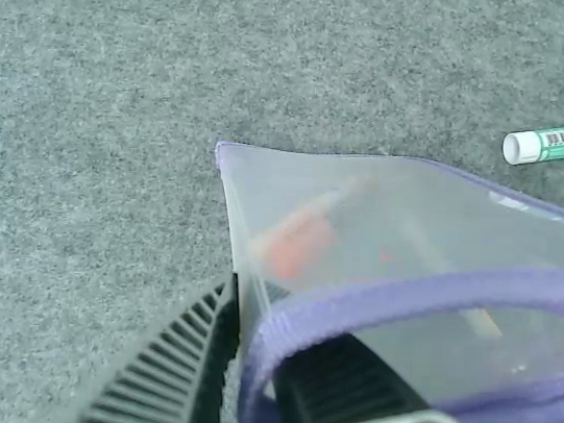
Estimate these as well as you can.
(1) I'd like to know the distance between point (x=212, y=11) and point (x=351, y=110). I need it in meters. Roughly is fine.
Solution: 0.12 m
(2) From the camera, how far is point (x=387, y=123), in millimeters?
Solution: 308 mm
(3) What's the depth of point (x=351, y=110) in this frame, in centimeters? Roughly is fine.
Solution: 31 cm
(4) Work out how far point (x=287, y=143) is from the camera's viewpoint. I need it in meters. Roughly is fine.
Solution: 0.30 m
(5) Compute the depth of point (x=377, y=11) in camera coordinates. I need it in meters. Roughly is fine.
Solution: 0.33 m
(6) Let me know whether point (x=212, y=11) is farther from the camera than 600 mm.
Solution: no
